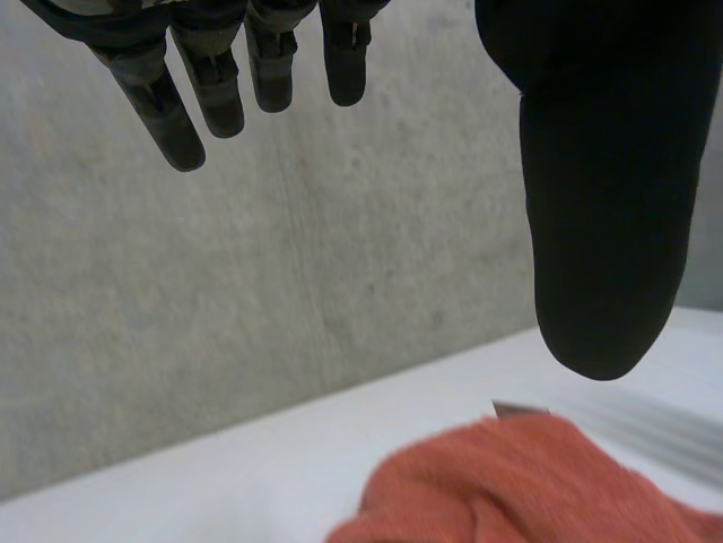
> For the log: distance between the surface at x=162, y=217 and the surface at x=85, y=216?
91 mm
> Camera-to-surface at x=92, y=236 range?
568 mm
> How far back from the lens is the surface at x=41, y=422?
560 mm
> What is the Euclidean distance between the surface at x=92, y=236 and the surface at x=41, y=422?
245 mm
